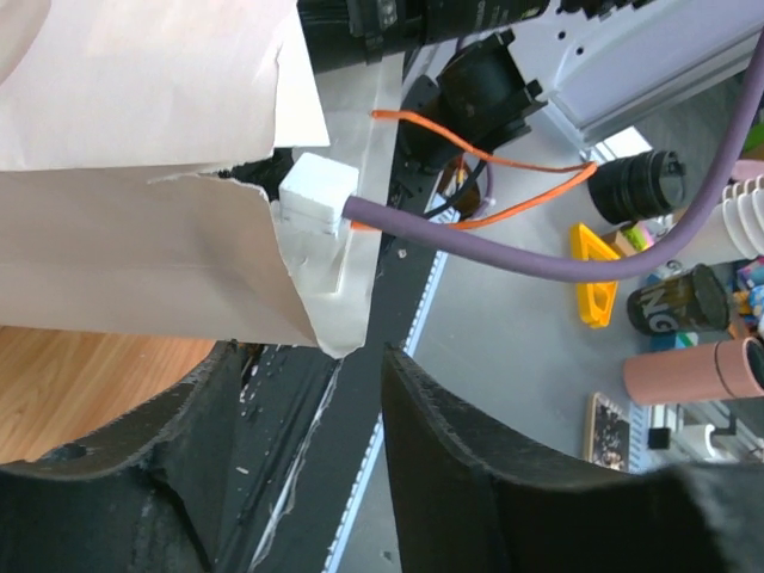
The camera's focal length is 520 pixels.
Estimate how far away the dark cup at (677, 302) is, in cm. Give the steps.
Actual span ≈ 6.9 cm
Edges: (676, 277), (680, 331)
Span in pixels = √((680 − 676)² + (331 − 277)²) = 54 px
Distance from the camera = focal length × actual span ÷ span in pixels = 520 × 6.9 ÷ 54 = 66.4 cm
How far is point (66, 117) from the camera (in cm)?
11.8
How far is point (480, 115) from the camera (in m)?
0.445
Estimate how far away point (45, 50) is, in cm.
12.7
